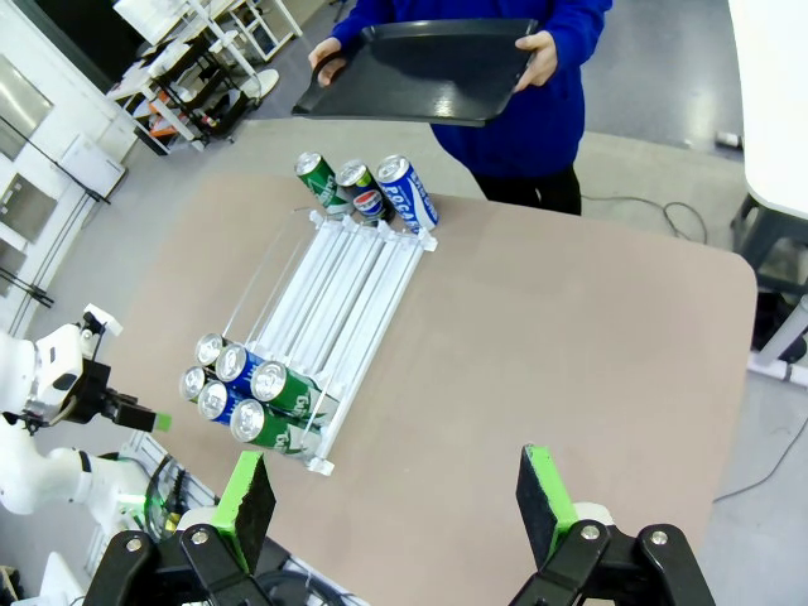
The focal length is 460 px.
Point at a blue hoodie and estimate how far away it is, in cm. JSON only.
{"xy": [532, 142], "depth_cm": 82.5}
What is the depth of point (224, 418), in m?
0.551
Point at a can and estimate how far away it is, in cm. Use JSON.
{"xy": [402, 186], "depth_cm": 62.7}
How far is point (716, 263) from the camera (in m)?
0.514
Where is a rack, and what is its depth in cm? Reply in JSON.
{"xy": [318, 303], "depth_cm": 73.0}
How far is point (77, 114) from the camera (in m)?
2.964
